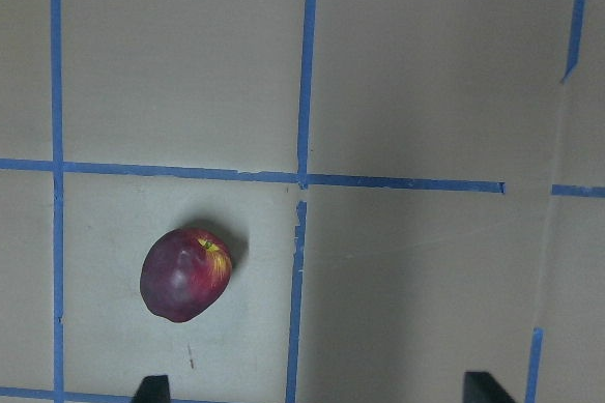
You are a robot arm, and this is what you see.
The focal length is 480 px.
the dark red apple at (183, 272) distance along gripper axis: 25.0 cm
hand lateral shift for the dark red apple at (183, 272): left 9.4 cm
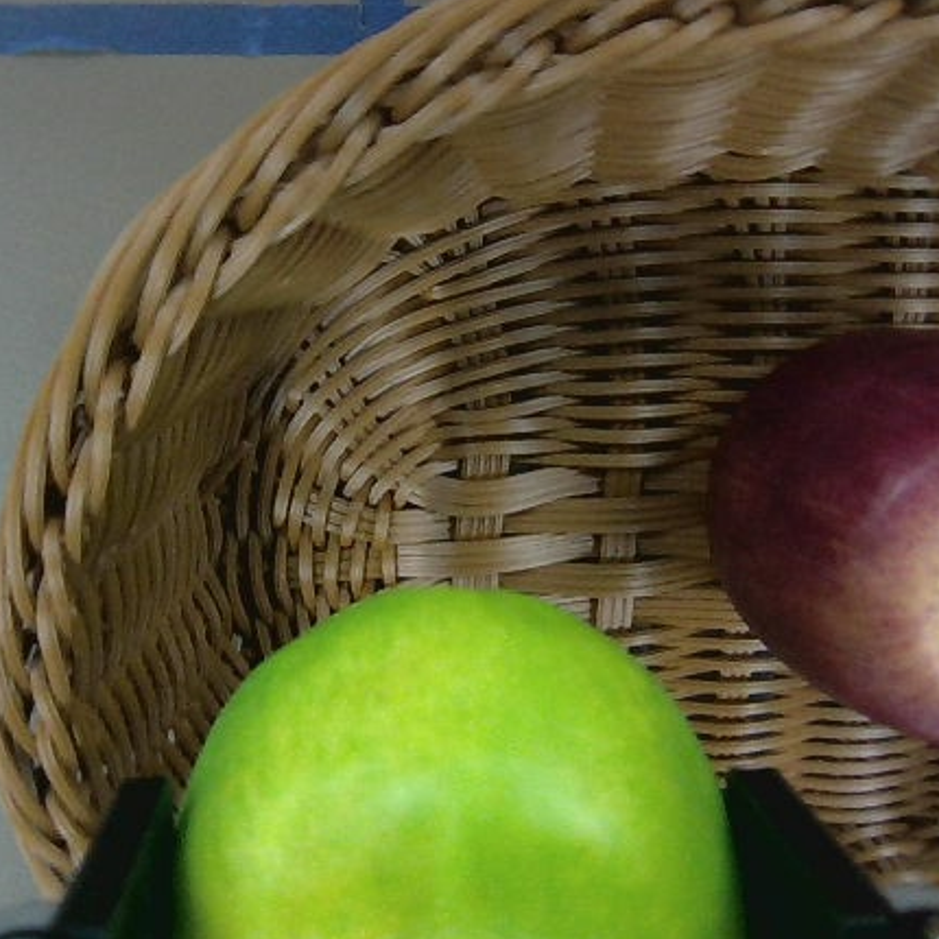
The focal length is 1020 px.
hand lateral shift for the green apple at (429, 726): left 0.4 cm
